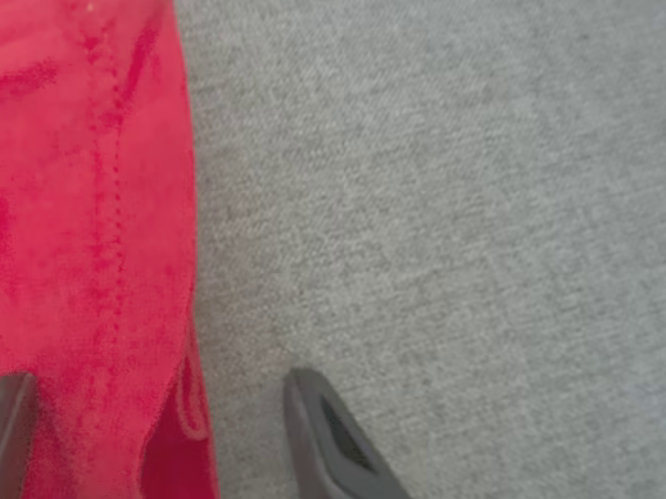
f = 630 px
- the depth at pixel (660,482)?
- In this image, the depth of pixel (660,482) is roughly 0.108 m.
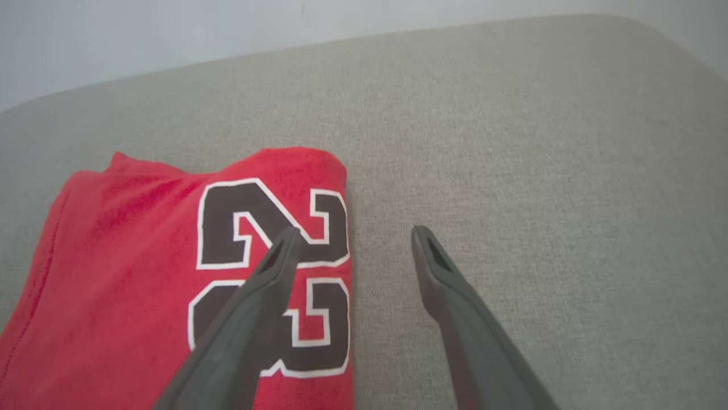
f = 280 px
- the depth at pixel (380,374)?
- In this image, the depth of pixel (380,374) is roughly 0.138 m.
